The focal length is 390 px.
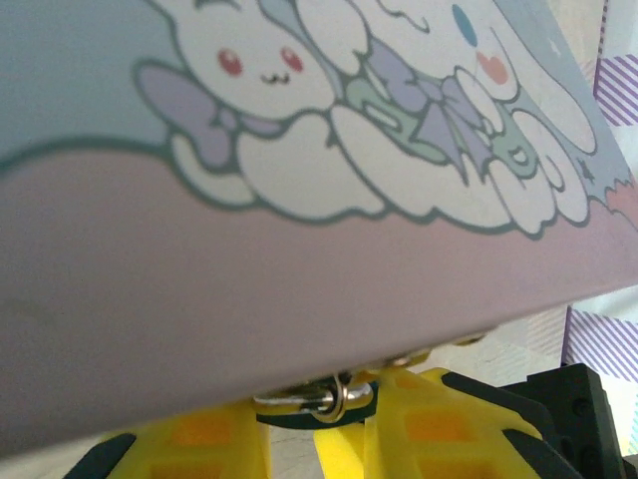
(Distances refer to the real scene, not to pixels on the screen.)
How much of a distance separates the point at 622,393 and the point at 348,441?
2.122 ft

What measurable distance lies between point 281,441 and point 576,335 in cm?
56.9

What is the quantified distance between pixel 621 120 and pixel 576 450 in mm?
553

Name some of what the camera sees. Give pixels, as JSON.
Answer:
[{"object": "padlock", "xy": [321, 404]}, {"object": "pale blue tin", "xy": [299, 249]}]

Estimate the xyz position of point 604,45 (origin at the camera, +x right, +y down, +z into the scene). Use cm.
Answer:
(38.7, -25.9, 51.5)

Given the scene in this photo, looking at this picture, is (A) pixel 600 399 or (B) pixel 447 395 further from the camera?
(A) pixel 600 399

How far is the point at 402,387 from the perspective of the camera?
0.078 meters

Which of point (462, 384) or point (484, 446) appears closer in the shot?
point (484, 446)

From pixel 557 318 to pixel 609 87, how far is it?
317 millimetres

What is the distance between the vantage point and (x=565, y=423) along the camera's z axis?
0.133 meters

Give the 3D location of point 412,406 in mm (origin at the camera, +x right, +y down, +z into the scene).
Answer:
(18, 30, 71)

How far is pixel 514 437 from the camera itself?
6.0 centimetres

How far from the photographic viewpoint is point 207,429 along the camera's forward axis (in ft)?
0.209

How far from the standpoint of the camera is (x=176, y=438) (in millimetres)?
62

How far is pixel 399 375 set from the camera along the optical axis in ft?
0.271

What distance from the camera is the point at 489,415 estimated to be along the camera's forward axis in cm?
6.7

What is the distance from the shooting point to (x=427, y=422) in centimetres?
7.0
